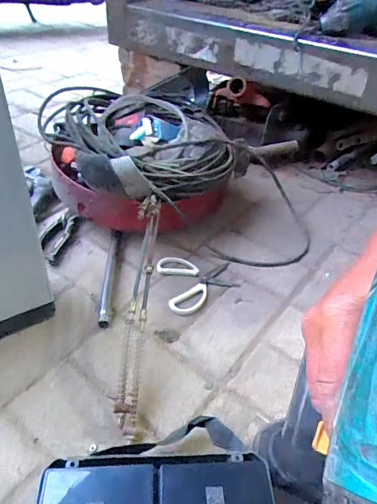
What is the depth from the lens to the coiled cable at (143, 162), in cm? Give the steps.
Edges: (38, 132), (235, 153)
Real size parallel to the image plane ~ 37.6 cm
Size in the image = sqrt((235 - 38)**2 + (153 - 132)**2) = 198 px
Focal length ~ 390 px
Depth = focal length * real size / size in the image = 390 * 37.6 / 198 = 74.1 cm
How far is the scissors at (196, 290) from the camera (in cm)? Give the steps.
Edges: (155, 266), (227, 266)
Real size parallel to the image plane ~ 12.4 cm
Size in the image = 227 - 155 = 72 px
Depth = focal length * real size / size in the image = 390 * 12.4 / 72 = 67.2 cm
